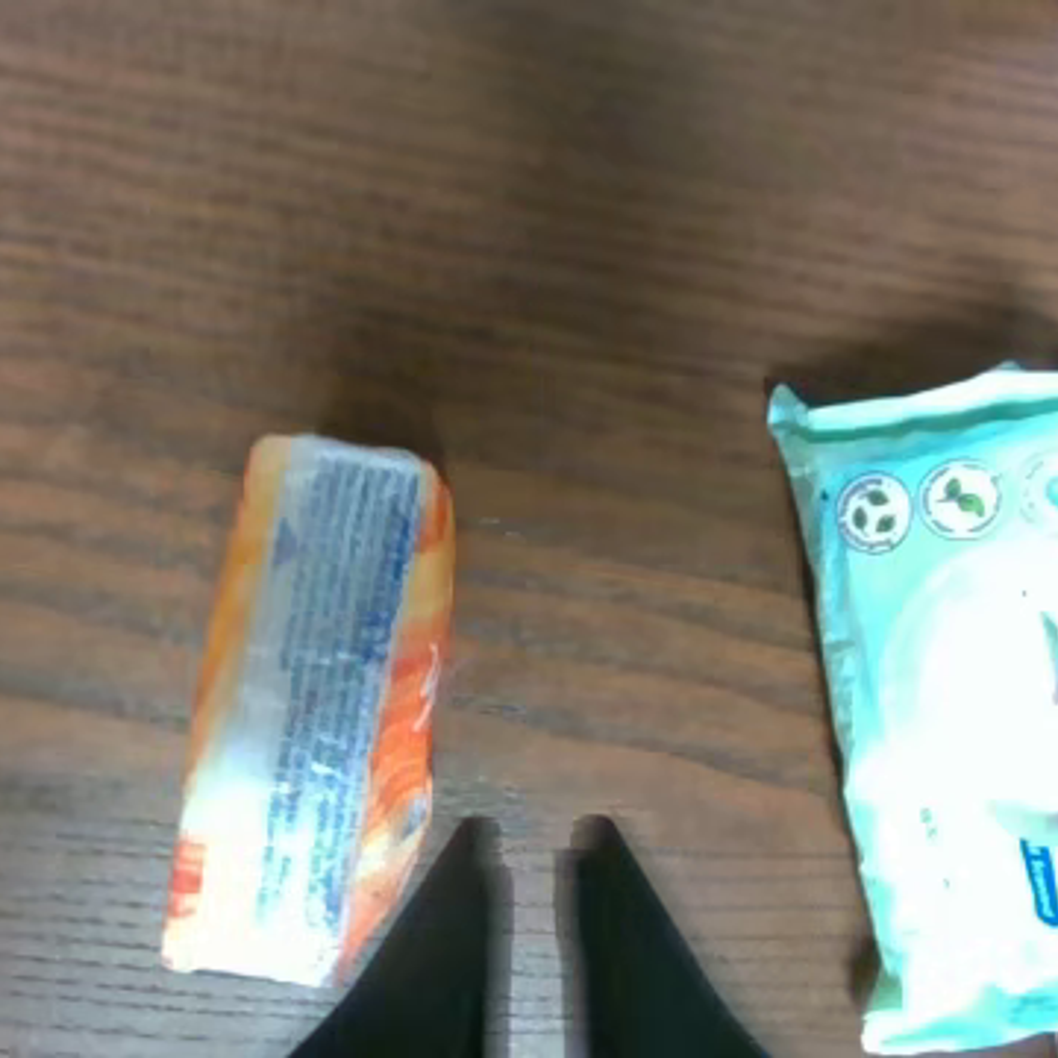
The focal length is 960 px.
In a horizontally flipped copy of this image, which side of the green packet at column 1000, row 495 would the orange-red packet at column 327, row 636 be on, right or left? Right
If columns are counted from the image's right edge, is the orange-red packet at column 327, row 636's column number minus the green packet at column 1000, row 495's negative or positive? Positive
